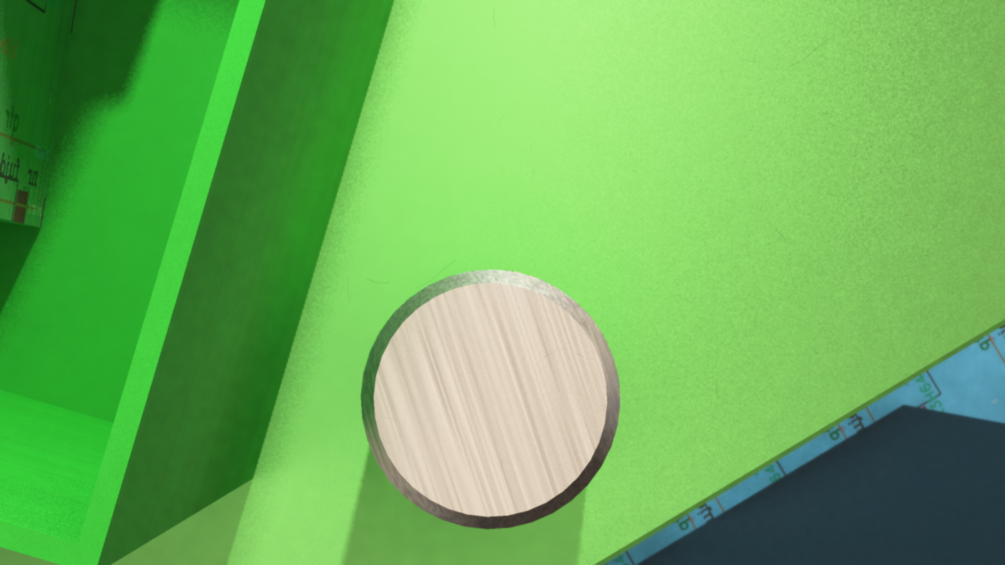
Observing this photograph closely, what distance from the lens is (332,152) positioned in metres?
0.520

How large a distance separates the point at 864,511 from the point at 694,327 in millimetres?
679

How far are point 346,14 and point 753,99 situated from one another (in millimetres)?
168

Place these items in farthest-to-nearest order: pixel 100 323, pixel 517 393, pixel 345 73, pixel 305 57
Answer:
pixel 100 323 → pixel 345 73 → pixel 517 393 → pixel 305 57

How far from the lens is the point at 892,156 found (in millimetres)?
564

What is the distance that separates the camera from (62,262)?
1.835 ft

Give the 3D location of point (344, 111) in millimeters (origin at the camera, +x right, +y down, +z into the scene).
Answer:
(-51, -56, 520)

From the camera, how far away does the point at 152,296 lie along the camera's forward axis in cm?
34.2

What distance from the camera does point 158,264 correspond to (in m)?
0.559

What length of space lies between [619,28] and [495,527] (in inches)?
7.85

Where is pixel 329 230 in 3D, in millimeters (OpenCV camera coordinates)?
(-61, -18, 563)

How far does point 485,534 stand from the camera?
0.560 m

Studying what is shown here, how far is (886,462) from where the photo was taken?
130.7cm

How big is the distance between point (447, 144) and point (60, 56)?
5.40 inches

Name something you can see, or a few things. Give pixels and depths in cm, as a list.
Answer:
- can [490, 399]: 45.1 cm

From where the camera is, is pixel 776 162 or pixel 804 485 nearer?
pixel 776 162

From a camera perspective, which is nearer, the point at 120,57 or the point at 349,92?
the point at 349,92

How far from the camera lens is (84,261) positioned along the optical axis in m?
0.559
